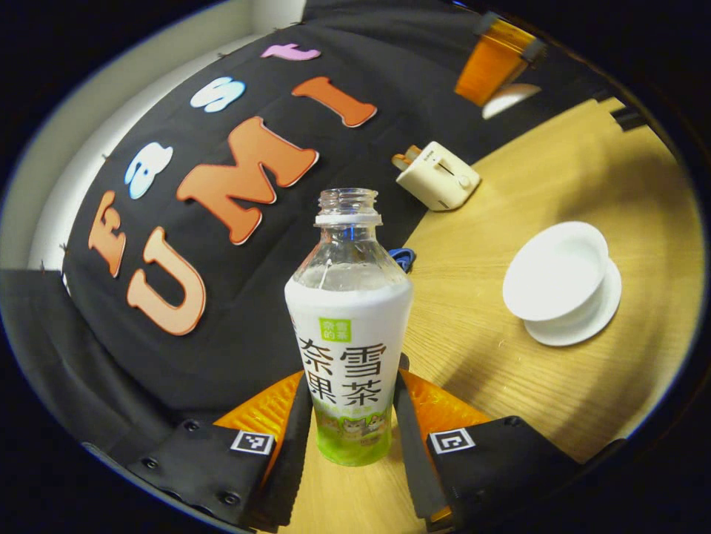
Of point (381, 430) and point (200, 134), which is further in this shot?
point (200, 134)

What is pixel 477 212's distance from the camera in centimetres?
41.2

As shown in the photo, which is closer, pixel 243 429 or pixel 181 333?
pixel 243 429

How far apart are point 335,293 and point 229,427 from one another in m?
0.079

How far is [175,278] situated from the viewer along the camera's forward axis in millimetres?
557

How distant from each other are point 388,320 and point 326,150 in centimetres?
67.6

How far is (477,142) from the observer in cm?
54.0

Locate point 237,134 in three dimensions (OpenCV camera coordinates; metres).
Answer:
(-0.365, -0.475, 0.565)

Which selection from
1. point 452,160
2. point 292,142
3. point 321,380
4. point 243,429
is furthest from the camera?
point 292,142

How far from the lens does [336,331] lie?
83 mm

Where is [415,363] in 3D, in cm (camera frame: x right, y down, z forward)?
(6.9, 12.3, 24.3)

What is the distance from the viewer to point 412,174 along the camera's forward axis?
0.509 m

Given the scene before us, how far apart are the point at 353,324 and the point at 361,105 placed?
0.762m

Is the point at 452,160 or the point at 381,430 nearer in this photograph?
the point at 381,430

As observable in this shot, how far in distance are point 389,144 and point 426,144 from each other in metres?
0.107

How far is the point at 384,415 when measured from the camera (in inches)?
4.11

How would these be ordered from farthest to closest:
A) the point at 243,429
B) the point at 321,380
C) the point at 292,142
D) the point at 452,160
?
the point at 292,142 > the point at 452,160 > the point at 321,380 > the point at 243,429

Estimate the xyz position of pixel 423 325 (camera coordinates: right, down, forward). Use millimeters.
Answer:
(90, 87, 296)

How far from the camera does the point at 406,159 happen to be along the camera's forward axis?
0.580m

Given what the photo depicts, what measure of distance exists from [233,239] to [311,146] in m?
0.379

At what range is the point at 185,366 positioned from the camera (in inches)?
21.49

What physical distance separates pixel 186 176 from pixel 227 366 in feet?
2.265

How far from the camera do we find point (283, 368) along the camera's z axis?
628mm
